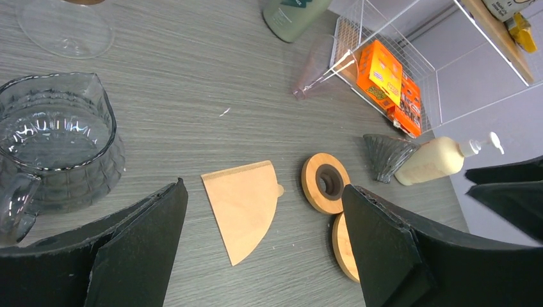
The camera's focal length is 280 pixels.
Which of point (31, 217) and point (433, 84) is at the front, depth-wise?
point (31, 217)
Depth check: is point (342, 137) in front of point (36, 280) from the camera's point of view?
no
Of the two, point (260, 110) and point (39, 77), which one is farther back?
point (260, 110)
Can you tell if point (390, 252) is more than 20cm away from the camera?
no
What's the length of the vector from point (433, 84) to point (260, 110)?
about 64.8cm
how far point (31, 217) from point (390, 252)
about 28.1cm
